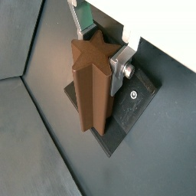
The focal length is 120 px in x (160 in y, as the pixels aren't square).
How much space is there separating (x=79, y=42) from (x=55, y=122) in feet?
0.672

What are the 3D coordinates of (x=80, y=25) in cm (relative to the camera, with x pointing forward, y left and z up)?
(13.4, 1.7, 6.1)

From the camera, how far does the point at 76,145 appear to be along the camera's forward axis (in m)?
0.265

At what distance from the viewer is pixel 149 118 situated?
0.592 ft

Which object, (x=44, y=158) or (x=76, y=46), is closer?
(x=76, y=46)

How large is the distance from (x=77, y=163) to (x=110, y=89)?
19.1 centimetres

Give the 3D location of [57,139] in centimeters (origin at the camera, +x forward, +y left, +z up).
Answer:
(29.7, 9.5, -7.8)

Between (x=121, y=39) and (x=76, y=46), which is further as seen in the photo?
(x=121, y=39)

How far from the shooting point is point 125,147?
204 millimetres

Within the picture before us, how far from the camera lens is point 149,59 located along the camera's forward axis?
0.573 feet

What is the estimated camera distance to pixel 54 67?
0.284 m

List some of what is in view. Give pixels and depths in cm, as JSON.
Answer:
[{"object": "dark fixture", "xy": [129, 113], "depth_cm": 18.9}]

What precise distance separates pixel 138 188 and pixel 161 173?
1.72 inches

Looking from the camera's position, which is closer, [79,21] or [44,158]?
[79,21]

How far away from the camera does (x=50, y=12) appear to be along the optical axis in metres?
0.277

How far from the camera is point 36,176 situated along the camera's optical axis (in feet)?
0.869

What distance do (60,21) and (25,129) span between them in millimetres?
217

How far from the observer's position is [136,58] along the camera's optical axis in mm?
185
